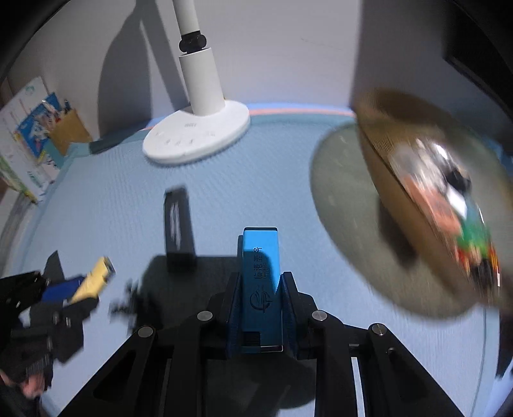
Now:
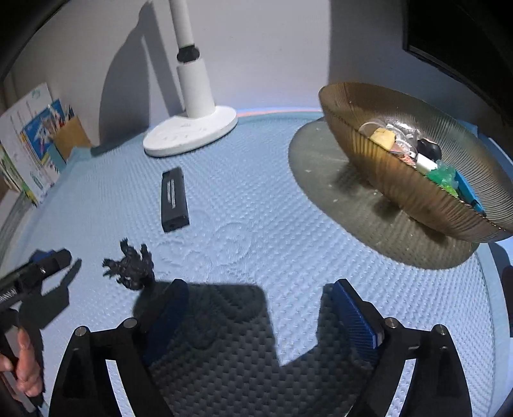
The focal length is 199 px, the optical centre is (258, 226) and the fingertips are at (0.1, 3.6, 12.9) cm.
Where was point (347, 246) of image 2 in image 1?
[365, 297]
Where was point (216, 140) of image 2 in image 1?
[226, 149]
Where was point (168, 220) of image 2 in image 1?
[173, 256]
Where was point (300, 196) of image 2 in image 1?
[320, 231]
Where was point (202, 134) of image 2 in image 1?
[210, 140]
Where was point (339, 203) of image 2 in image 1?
[361, 246]
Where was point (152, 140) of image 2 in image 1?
[153, 141]
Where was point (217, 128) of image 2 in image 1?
[226, 134]
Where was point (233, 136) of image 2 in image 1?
[245, 143]
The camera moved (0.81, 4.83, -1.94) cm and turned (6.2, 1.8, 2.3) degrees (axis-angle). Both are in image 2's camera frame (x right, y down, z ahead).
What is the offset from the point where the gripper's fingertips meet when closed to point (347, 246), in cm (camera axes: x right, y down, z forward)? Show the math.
Same point in image 1: (365, 297)
Lens distortion: too large to triangulate
Estimated depth ≈ 13.6 cm
Right of the camera ≈ 6.6 cm
Down from the camera ≈ 1.4 cm
Offset = (right, down, depth) − fingertips = (6.6, 1.4, 13.6) − (0.1, 3.6, 12.9) = (6.5, -2.2, 0.7) cm
Would closing now pinch that exact spot? no
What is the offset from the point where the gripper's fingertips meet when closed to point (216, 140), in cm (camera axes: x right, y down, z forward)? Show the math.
Same point in image 1: (226, 149)
Lens distortion: too large to triangulate
Estimated depth ≈ 24.5 cm
Right of the camera ≈ -5.7 cm
Down from the camera ≈ -11.6 cm
Offset = (right, down, depth) − fingertips = (-5.7, -11.6, 24.5) − (0.1, 3.6, 12.9) = (-5.8, -15.2, 11.6) cm
Would closing now pinch that exact spot? no
